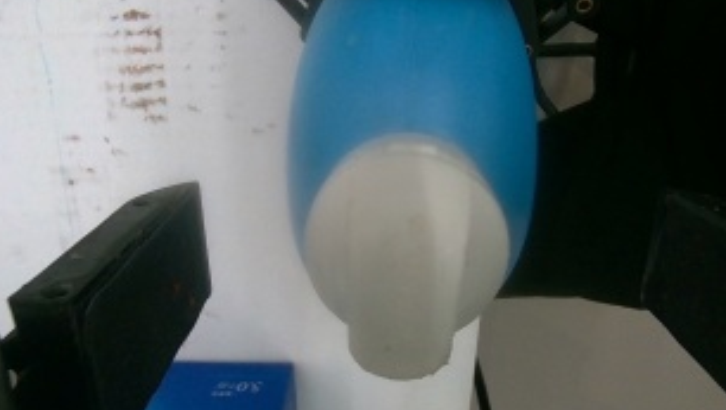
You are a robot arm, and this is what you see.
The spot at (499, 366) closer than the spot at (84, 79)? No.
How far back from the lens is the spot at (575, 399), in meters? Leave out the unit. 1.496
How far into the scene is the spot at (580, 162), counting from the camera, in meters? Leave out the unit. 0.494
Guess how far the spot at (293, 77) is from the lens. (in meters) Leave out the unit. 0.355
